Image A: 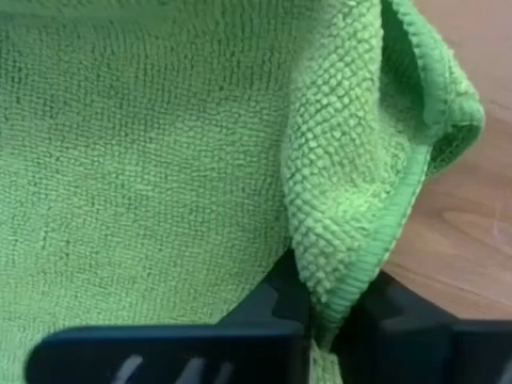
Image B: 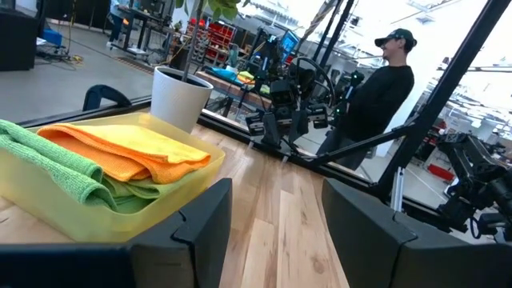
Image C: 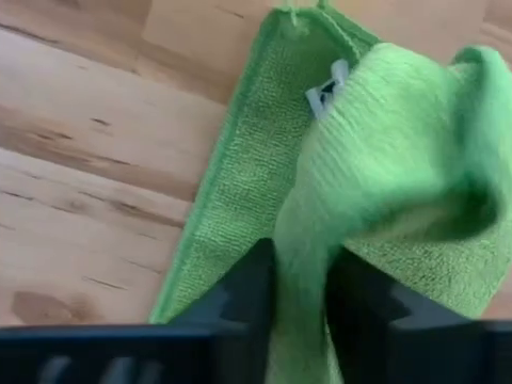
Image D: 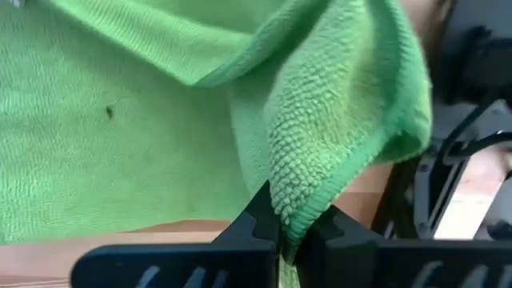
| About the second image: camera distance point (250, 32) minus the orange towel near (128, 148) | 145.0 inches |
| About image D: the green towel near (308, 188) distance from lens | 3.0 inches |
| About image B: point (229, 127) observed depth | 32.0 inches |
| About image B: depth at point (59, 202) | 10.0 inches |
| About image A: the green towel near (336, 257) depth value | 2.9 inches |
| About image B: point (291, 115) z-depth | 23.3 inches |
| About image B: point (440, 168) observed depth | 166.9 inches |
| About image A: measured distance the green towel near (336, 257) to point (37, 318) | 3.9 inches |
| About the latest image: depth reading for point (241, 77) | 6.5 inches |
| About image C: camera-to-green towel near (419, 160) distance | 4.1 inches |
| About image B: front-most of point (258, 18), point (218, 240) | Point (218, 240) |
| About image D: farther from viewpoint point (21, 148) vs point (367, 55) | Point (21, 148) |
